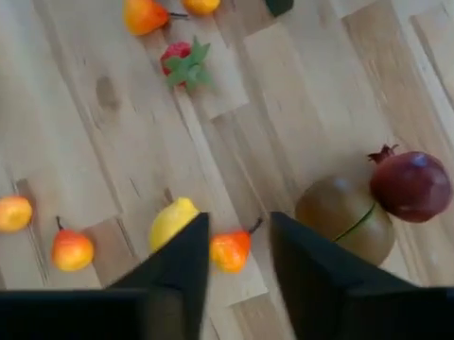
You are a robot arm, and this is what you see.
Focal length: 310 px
Horizontal alignment with the kiwi requires moving which way, left or right?
=> Right
What direction, left or right, puts the gripper in line with the dark red pomegranate?
=> Right
gripper axis vs the small orange fruit: inside 1.9 inches? Return a boolean.
=> False
How much distance separates the camera from the dark red pomegranate?
=> 7.5 inches
Quick one: depth of the kiwi?
=> 7.7 inches
